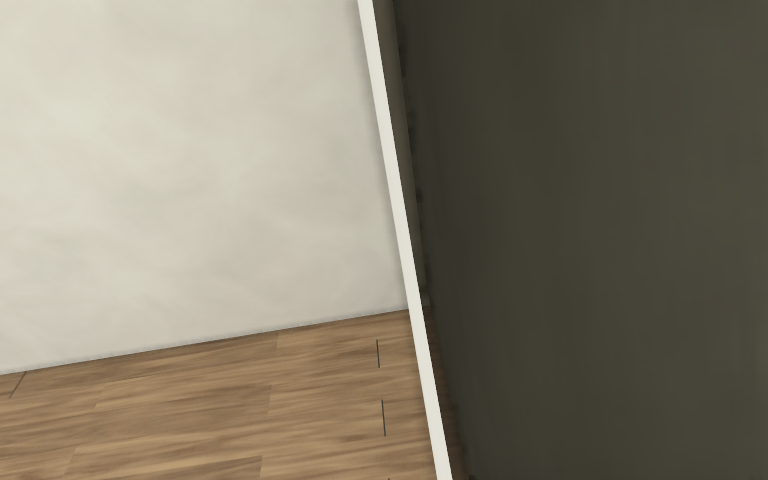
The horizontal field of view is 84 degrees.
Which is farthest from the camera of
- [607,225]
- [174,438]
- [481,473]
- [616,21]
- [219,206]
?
[174,438]

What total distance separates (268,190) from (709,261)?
1.44m

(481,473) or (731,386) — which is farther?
(481,473)

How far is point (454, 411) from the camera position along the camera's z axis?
59.79 inches

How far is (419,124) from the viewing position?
104.7cm

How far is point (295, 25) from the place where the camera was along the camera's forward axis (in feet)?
3.80

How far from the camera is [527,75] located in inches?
10.91

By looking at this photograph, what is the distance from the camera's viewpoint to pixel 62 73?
118.7cm

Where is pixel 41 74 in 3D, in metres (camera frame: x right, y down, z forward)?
(-0.946, -0.457, 1.184)

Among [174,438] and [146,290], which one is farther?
[146,290]

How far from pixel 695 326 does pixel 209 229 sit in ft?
5.25

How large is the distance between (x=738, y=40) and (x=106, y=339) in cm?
228.0

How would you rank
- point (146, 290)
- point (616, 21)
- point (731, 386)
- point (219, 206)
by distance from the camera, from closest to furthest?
point (731, 386), point (616, 21), point (219, 206), point (146, 290)

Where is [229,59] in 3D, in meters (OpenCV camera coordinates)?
(-0.432, -0.505, 1.200)

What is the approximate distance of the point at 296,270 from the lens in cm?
173.3

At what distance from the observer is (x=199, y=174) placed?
142.1 cm

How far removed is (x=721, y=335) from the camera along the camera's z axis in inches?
5.58

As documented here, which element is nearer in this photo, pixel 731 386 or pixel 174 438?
pixel 731 386

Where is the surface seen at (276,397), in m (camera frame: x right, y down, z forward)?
(-0.425, 0.623, 1.697)

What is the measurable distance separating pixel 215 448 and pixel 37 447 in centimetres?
75.2

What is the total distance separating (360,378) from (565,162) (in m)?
1.59

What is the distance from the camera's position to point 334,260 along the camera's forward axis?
67.53 inches

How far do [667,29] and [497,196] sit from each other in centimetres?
26.5
